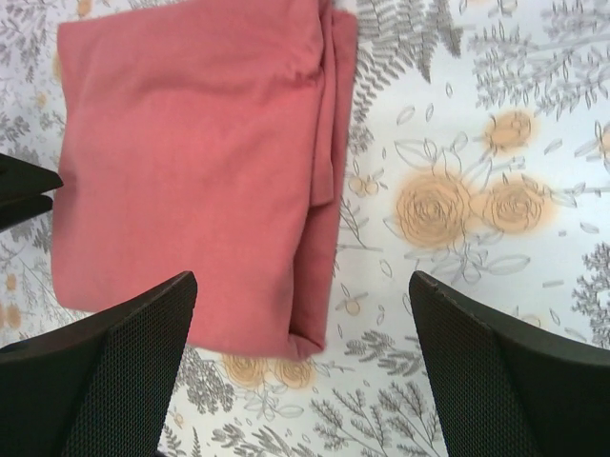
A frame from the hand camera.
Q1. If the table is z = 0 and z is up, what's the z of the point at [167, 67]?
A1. 2.4 cm.

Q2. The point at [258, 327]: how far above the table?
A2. 4.1 cm.

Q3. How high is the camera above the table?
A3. 22.3 cm.

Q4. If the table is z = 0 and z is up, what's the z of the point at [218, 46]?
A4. 2.0 cm.

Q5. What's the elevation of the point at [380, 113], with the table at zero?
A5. 0.0 cm.

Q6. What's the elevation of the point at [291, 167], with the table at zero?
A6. 2.5 cm.

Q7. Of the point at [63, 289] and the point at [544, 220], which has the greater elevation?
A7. The point at [63, 289].

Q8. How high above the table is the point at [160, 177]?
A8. 3.0 cm.

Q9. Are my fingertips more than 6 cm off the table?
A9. Yes.

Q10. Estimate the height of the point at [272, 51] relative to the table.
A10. 1.8 cm.

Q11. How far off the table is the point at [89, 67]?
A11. 3.1 cm.

